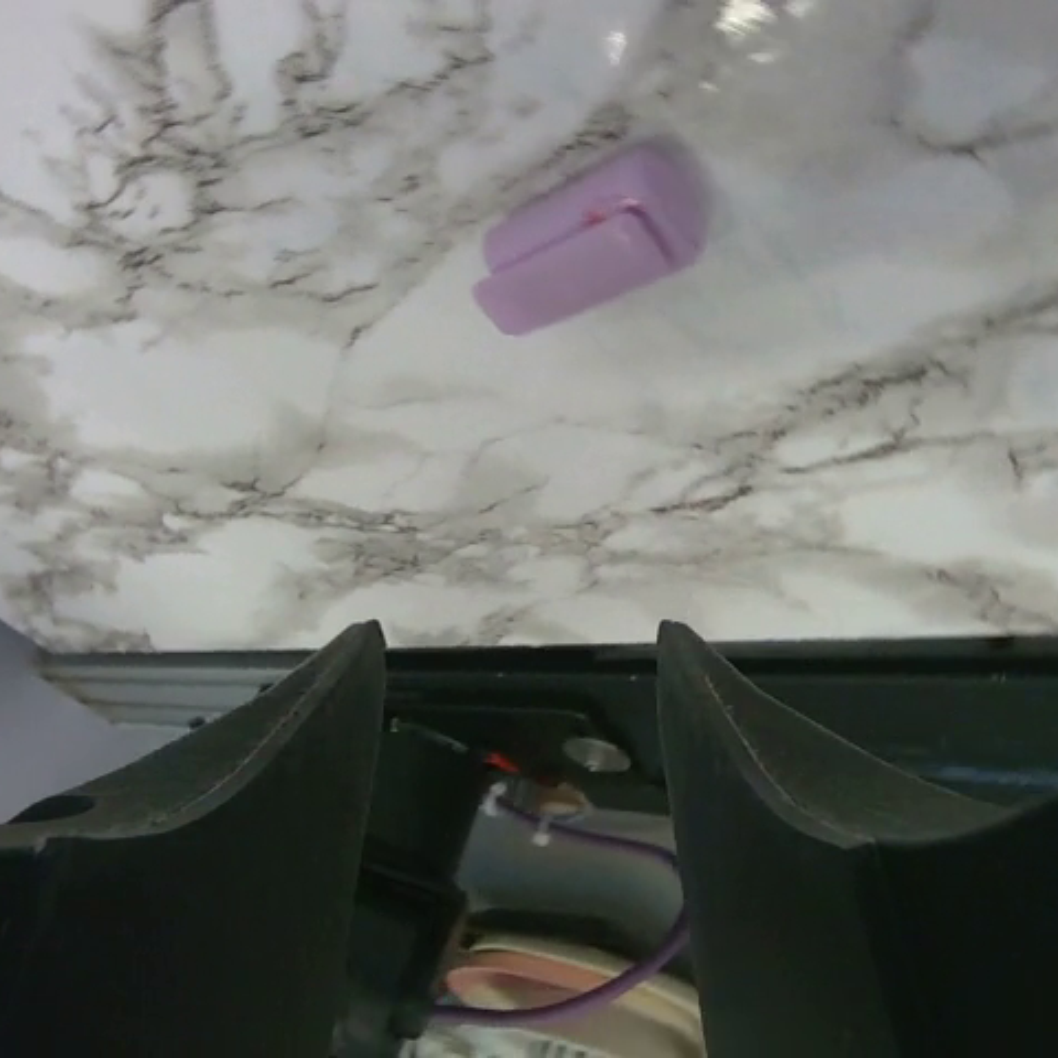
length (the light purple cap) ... 2.0 inches
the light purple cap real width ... 1.0 inches
